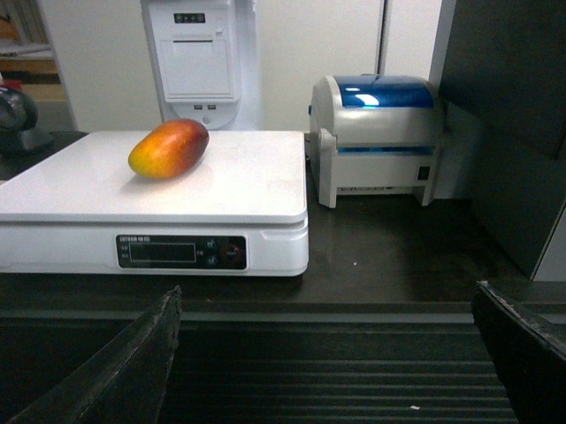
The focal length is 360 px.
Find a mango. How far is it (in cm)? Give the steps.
Position in the image: (170, 150)
Endpoints: (152, 132), (189, 169)
Apparent size = √((189 - 152)² + (169 - 132)²) = 52 px
Actual size ≈ 5.6 cm
Distance from the camera = focal length × actual size / apparent size = 360 × 5.6 / 52 = 38.8 cm
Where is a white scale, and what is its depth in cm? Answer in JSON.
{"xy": [65, 230], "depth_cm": 35.6}
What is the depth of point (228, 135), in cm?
56.5
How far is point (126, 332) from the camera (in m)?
0.082
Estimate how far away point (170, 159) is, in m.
0.393
